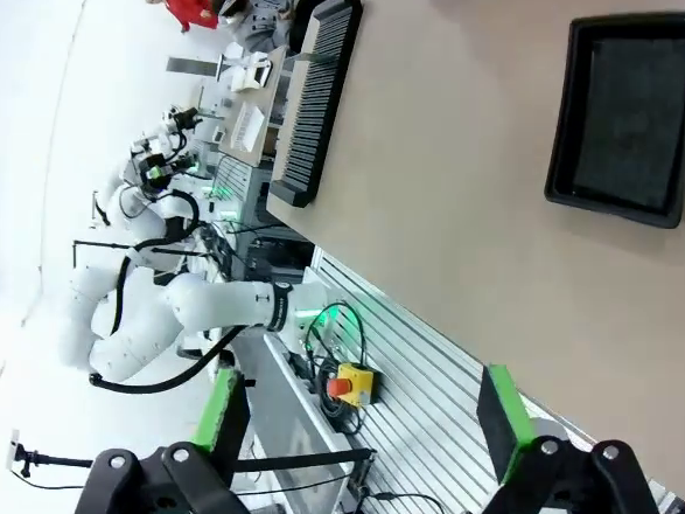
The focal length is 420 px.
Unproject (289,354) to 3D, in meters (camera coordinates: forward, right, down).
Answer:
(1.204, -0.155, 0.286)

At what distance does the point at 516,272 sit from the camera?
41.1cm

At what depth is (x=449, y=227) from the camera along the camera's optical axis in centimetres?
51.0

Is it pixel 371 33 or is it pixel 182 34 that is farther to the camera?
pixel 182 34

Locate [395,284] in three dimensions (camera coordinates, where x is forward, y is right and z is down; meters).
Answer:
(0.602, 0.076, 0.040)

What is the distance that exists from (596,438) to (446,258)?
28.1 cm

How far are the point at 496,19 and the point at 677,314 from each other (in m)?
0.41

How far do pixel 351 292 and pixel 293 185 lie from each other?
0.29 m

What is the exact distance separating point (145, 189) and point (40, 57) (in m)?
4.28

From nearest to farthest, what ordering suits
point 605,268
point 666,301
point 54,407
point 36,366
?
1. point 666,301
2. point 605,268
3. point 54,407
4. point 36,366

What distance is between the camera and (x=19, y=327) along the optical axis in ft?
12.08

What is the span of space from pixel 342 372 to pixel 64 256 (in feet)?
16.92

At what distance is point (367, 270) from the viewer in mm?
673

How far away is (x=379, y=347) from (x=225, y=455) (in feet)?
2.55

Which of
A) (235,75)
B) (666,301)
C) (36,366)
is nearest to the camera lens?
(666,301)

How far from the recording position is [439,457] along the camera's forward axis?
67.0 centimetres

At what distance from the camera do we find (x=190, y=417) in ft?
11.49

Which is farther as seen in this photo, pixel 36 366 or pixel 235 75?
pixel 36 366

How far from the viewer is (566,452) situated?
0.09 m

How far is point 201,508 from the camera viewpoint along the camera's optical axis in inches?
3.19

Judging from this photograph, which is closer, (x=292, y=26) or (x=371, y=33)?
(x=371, y=33)

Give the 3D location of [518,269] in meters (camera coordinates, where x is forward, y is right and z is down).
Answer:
(0.408, 0.182, 0.013)

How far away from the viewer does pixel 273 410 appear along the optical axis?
4.012 feet
